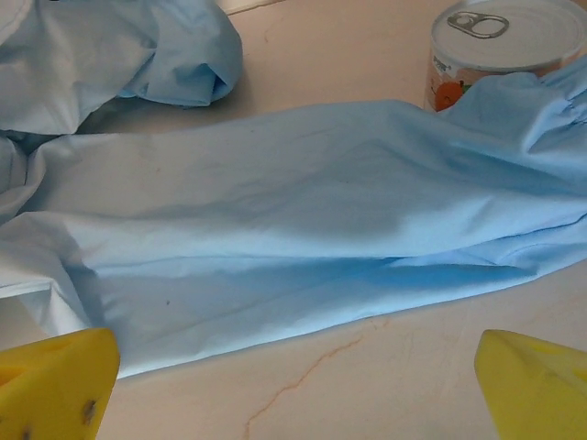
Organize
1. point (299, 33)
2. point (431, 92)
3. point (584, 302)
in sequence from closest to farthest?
point (584, 302)
point (431, 92)
point (299, 33)

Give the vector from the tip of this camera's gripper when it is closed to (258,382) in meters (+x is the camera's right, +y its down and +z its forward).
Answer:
(-0.017, 0.042, 0.074)

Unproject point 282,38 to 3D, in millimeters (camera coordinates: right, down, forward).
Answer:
(-10, -180, 355)

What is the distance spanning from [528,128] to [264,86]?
213 millimetres

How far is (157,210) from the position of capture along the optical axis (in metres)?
0.23

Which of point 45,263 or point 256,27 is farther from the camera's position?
point 256,27

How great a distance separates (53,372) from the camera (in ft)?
0.23

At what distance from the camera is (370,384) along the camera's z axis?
158mm

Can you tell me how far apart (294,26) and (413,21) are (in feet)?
0.38

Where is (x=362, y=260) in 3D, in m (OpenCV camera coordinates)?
(0.036, 0.021, 0.183)

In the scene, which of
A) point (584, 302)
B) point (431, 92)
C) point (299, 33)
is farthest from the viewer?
point (299, 33)

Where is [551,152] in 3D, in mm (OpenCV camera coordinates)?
(112, -29, 153)

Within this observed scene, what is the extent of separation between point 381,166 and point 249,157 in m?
0.09

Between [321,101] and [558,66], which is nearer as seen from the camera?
[558,66]

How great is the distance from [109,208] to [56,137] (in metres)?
0.10

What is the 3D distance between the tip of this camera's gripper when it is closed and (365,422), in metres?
0.08

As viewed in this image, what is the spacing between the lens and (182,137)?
27.5cm

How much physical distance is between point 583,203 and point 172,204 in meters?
0.22

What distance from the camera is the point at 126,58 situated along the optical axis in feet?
0.89

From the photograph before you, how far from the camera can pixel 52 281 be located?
176 millimetres

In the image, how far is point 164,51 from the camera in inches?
10.13

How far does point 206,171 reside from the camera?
0.802 feet

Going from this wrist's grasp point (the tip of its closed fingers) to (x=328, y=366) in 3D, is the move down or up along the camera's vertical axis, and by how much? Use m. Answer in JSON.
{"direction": "down", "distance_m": 0.034}

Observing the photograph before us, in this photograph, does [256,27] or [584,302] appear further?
[256,27]

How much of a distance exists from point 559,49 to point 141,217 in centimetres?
25.2

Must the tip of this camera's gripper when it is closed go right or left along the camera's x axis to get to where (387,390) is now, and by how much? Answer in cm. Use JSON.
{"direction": "right", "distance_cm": 4.0}

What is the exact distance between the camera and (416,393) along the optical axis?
152mm
